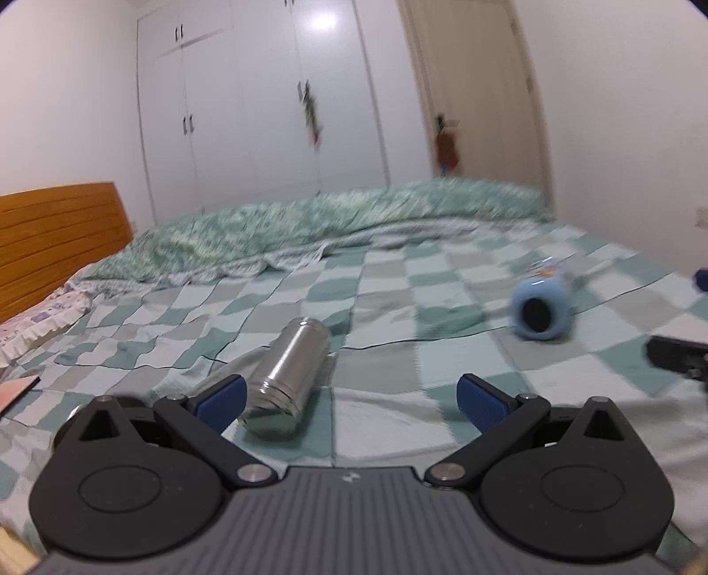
The checked green bedspread located at (390,319) and the steel cup located at (288,372): distance? Roughly is fine.
approx. 209 mm
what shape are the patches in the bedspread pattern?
roughly square or rectangular
i need the depth for the spot located at (542,305)
Roughly is fine.
approx. 335 mm
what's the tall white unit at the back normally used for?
storing clothes
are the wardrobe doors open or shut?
The wardrobe doors are shut.
I'd like the distance from the camera to the point at (155,133). Roughly is fine.
approx. 1917 mm
Camera-to-steel cup located at (288,372) range? Roughly is fine.
approx. 300 mm
